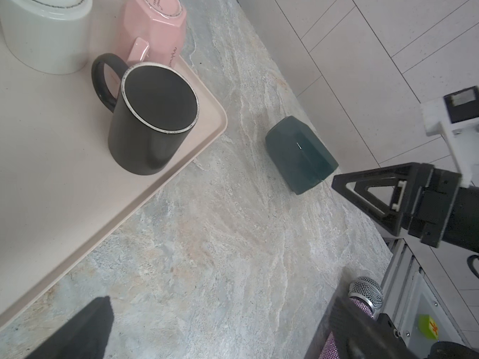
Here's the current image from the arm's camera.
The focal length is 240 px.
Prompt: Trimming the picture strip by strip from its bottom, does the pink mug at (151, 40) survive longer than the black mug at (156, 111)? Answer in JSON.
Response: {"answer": "yes"}

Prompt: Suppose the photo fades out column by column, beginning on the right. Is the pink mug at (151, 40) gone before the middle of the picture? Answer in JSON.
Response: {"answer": "no"}

